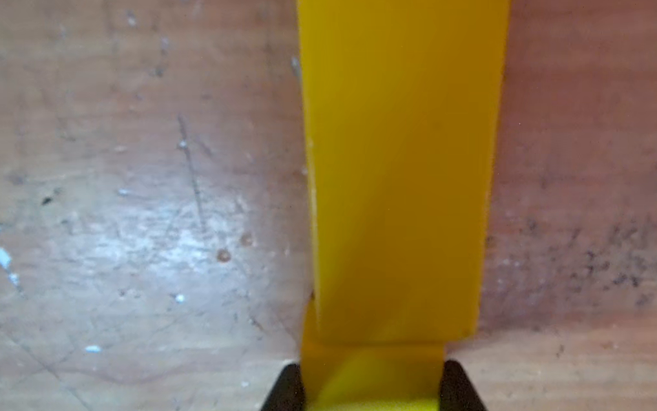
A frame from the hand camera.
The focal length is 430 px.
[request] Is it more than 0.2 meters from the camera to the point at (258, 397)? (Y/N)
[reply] N
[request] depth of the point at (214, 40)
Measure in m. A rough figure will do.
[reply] Looks like 0.08 meters.
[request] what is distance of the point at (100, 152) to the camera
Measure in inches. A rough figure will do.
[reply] I'd say 4 inches.
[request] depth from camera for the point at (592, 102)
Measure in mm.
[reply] Close to 78 millimeters.
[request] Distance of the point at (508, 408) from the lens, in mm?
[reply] 116 millimeters, roughly.
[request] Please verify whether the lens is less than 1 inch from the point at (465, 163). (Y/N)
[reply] N
